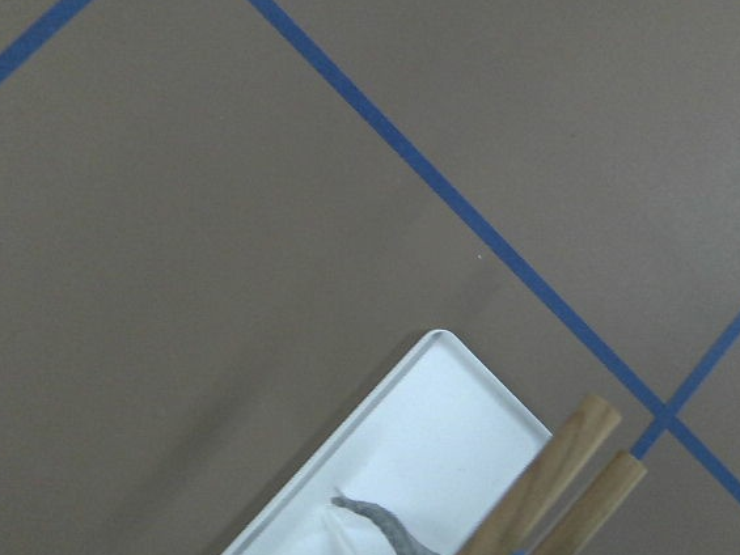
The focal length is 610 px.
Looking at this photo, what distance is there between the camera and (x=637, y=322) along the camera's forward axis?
37.5cm

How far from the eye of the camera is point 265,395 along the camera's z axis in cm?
32.8

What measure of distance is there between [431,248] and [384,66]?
10.5cm

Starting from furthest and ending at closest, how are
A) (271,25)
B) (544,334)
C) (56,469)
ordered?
(544,334)
(271,25)
(56,469)

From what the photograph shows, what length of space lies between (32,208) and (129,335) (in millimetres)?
78

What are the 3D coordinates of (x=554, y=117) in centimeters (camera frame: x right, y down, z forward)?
(11.0, -9.6, 36.4)

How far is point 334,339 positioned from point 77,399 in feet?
0.440

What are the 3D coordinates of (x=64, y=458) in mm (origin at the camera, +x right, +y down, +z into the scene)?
(-154, 92, 307)

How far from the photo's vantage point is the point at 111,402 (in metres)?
0.312

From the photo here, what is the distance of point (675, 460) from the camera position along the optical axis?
38.0 cm

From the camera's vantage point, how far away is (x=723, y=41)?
15.31 inches

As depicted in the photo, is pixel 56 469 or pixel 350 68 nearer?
pixel 56 469

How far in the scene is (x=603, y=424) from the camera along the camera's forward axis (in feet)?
0.783

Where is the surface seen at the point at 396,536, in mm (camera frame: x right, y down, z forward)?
(8, 83, 194)

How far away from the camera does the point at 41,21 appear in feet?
1.008

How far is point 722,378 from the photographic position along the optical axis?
38.7cm

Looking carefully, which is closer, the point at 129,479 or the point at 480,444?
the point at 129,479

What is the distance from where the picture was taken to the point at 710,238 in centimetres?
38.6

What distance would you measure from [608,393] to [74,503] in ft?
1.005

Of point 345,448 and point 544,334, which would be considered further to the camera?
point 544,334

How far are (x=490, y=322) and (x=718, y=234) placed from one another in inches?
6.48

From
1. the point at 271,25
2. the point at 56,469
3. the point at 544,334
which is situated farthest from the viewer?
the point at 544,334

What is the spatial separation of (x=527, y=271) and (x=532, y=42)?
0.135m
